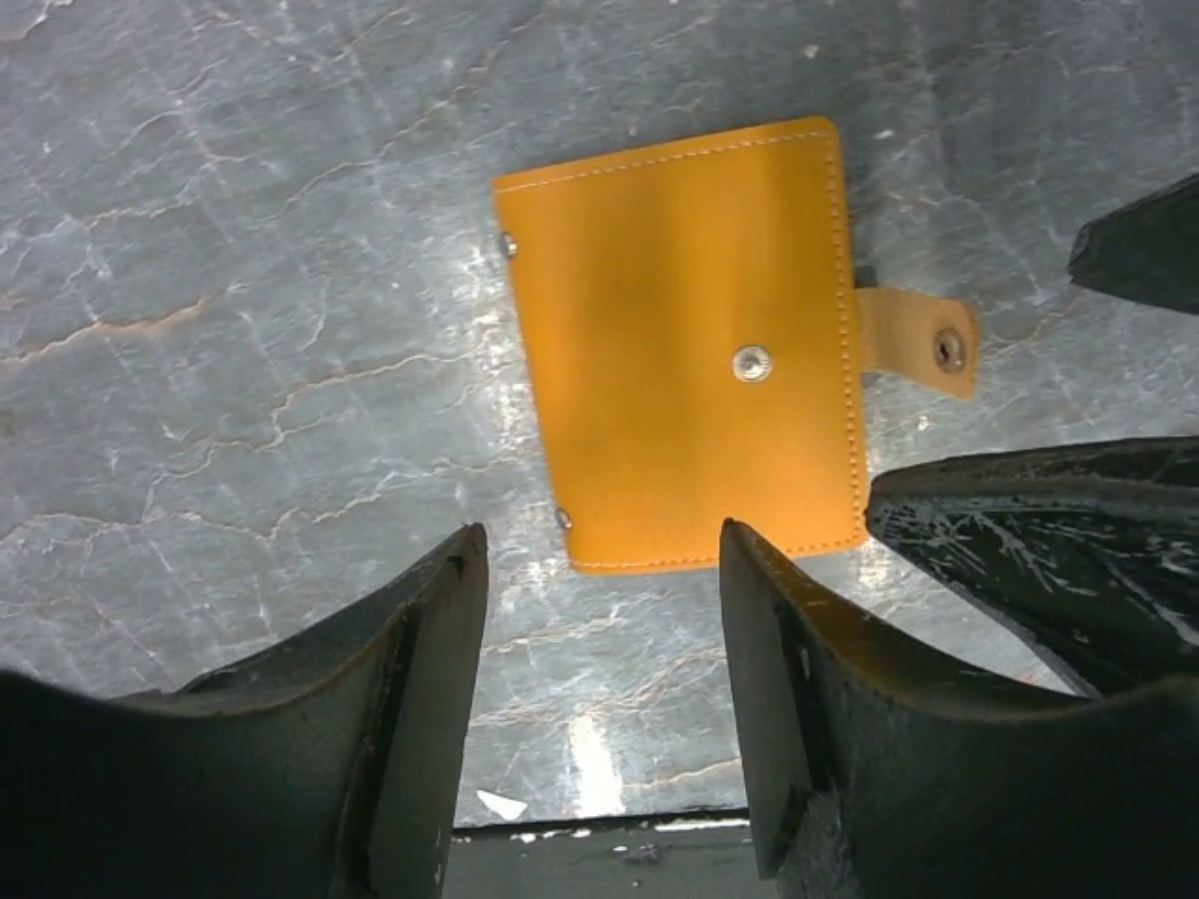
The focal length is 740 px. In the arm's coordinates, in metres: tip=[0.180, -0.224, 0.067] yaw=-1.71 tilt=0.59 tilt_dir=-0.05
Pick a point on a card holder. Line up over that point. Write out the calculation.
Card holder: at (686, 345)
Spot straight below the gripper: (611, 484)
Offset right in the picture ~ 0.018 m
Offset up in the picture ~ 0.036 m
Picture right, in the arm's axes = (cos(yaw), sin(yaw)) = (cos(-1.71), sin(-1.71)) = (-0.139, -0.990)
Picture up, in the arm's axes = (-sin(yaw), cos(yaw)) = (0.990, -0.139)
Move = offset right * picture right + offset up * picture up = 0.018 * (-0.139, -0.990) + 0.036 * (0.990, -0.139) = (0.033, -0.023) m
New position = tip + move = (0.180, -0.224) + (0.033, -0.023) = (0.213, -0.247) m
Length of the move = sqrt(0.033**2 + (-0.023)**2) = 0.040 m
Lined up to begin with (within 0.02 m)? 0.040 >= 0.02, so no
